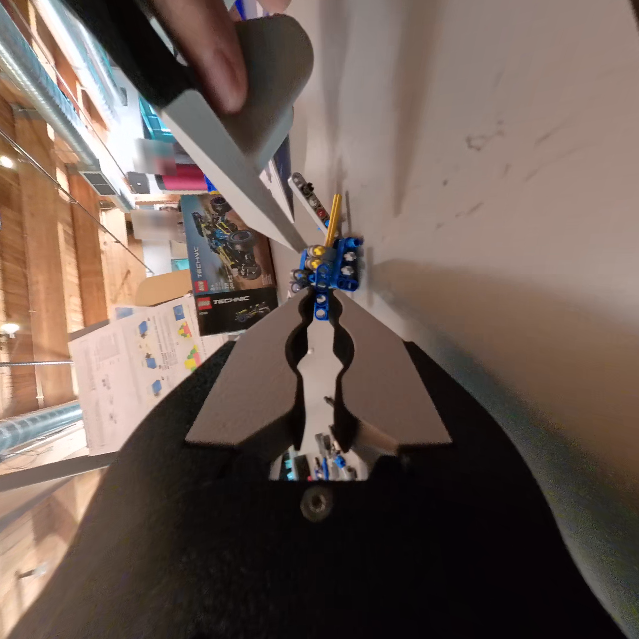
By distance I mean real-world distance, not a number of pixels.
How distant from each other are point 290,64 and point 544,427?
5.58 inches

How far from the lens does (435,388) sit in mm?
79

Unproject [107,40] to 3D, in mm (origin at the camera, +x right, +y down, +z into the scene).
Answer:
(-60, -79, 76)

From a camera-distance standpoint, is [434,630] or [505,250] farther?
[505,250]

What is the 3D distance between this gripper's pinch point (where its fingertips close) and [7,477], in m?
1.17

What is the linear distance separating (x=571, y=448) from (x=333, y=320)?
0.08 metres

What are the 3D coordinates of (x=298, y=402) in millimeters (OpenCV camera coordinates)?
(-6, 23, 74)

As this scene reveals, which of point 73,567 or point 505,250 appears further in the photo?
point 505,250

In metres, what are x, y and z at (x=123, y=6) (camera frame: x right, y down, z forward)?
(-0.055, -0.089, 0.076)

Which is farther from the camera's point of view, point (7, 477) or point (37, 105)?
point (37, 105)

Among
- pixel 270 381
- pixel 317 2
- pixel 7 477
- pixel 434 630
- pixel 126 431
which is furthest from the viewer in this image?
pixel 7 477

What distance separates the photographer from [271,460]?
2.82 inches

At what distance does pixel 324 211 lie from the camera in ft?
0.57

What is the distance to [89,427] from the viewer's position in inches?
25.30

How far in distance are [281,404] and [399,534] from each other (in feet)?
0.13

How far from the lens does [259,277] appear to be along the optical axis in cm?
47.9

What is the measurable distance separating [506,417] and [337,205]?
134 millimetres

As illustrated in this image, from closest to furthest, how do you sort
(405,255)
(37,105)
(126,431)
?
1. (405,255)
2. (126,431)
3. (37,105)

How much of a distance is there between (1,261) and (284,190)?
15.884 ft

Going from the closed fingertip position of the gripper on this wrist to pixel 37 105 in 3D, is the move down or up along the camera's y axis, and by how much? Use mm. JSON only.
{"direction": "up", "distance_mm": 2701}

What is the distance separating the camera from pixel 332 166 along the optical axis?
0.580 ft

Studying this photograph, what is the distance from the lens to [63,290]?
3795 millimetres

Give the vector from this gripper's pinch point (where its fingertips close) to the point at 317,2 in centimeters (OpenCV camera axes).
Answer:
(-0.2, -18.0, 1.2)

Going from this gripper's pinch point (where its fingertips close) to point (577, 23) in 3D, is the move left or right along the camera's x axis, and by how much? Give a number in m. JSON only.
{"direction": "right", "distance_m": 0.051}

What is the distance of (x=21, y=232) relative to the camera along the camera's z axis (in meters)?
3.60

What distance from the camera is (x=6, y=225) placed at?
337.8 centimetres
